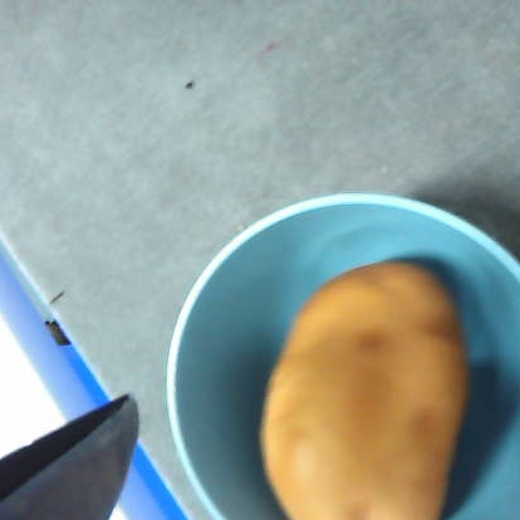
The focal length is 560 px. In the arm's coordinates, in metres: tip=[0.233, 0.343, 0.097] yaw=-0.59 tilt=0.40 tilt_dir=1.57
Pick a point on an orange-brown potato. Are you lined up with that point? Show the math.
Orange-brown potato: at (366, 405)
Where the gripper would land: (357, 393)
Gap right in the image ≈ 0.002 m
Gap up in the image ≈ -0.003 m
Image right, in the arm's axes = (cos(yaw), sin(yaw)) = (cos(-0.59), sin(-0.59)) = (0.831, -0.556)
Image up, in the arm's axes = (-sin(yaw), cos(yaw)) = (0.556, 0.831)
Move = gap right * image right + gap up * image up = 0.002 * (0.831, -0.556) + (-0.003) * (0.556, 0.831) = (0.000, -0.004) m
Goal = tip + move = (0.233, 0.343) + (0.000, -0.004) = (0.233, 0.339) m
Length of the move = sqrt(0.000^2 + (-0.004)^2) = 0.004 m
Lined up (within 0.02 m)? 0.004 < 0.02, so yes
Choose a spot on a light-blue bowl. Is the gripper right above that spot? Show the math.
Light-blue bowl: at (226, 376)
Where the gripper would land: (357, 393)
Gap right in the image ≈ -0.052 m
Gap up in the image ≈ -0.003 m
Image right, in the arm's axes = (cos(yaw), sin(yaw)) = (cos(-0.59), sin(-0.59)) = (0.831, -0.556)
Image up, in the arm's axes = (-sin(yaw), cos(yaw)) = (0.556, 0.831)
Move = gap right * image right + gap up * image up = -0.052 * (0.831, -0.556) + (-0.003) * (0.556, 0.831) = (-0.045, 0.026) m
Goal = tip + move = (0.233, 0.343) + (-0.045, 0.026) = (0.188, 0.369) m
Length of the move = sqrt((-0.045)^2 + 0.026^2) = 0.052 m
Lined up (within 0.02 m)? 0.052 >= 0.02, so no
